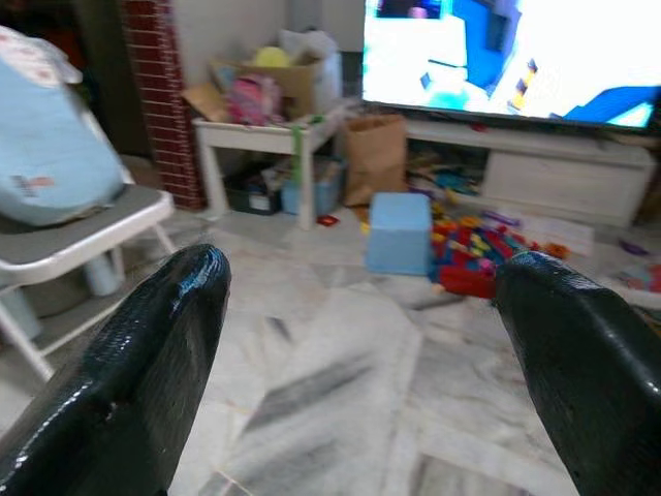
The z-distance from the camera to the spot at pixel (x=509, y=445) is 35.1in.
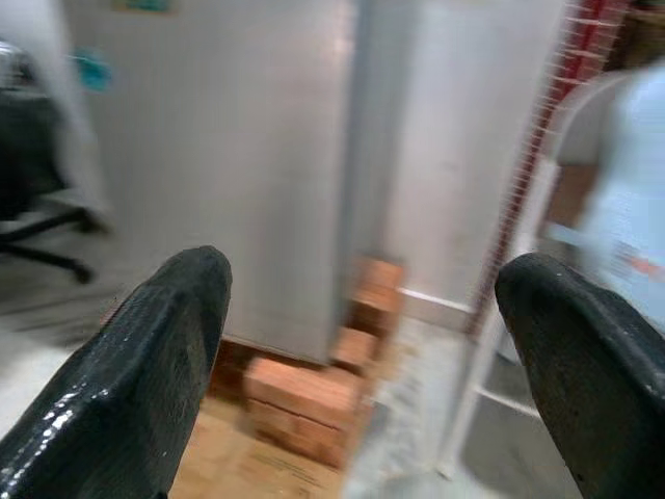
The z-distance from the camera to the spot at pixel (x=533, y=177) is 35.1in.
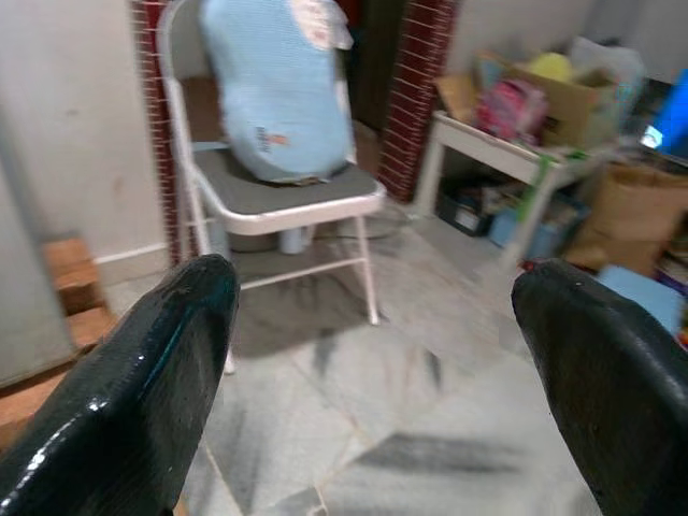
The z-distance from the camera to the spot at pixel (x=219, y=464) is 33.8in.
